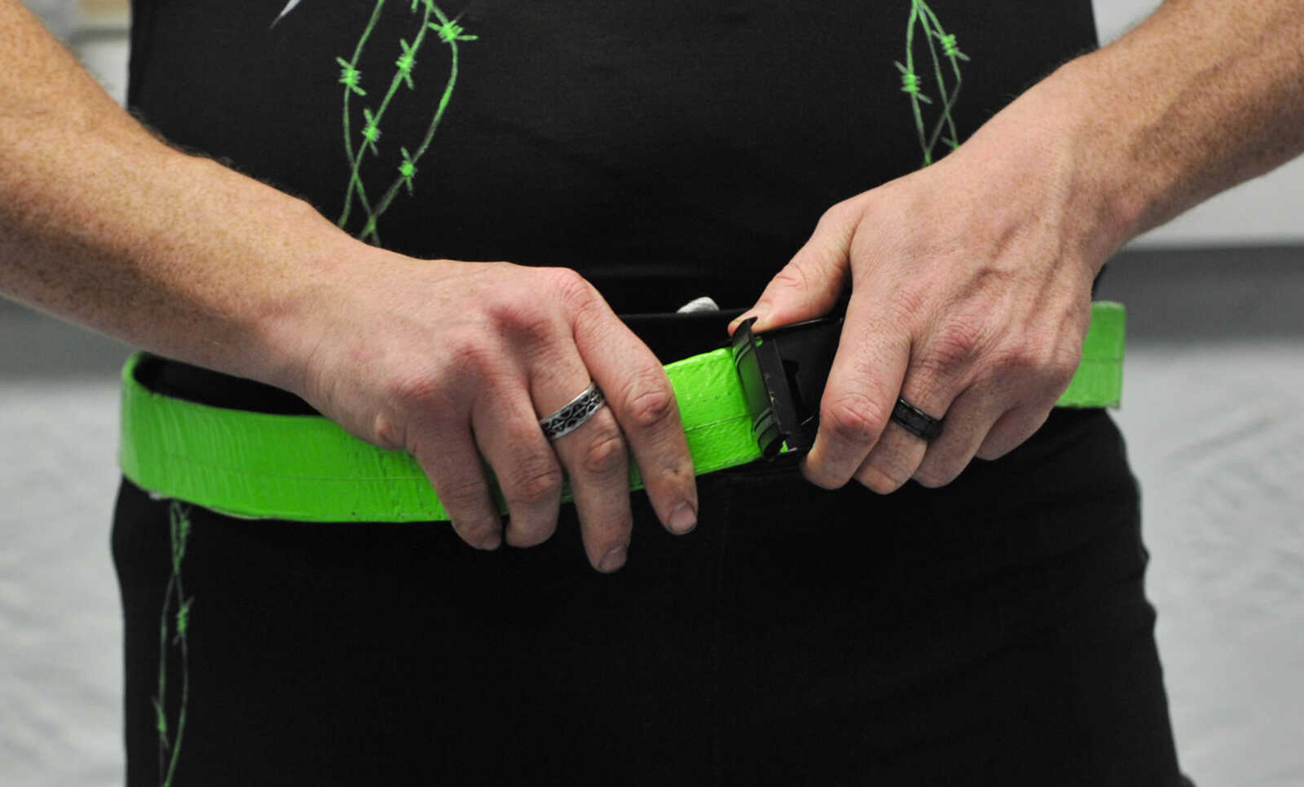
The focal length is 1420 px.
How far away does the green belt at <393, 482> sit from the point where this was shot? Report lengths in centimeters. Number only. 50.8
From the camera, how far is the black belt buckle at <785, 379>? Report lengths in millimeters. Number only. 481
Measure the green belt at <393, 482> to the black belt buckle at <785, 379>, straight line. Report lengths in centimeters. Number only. 14.5
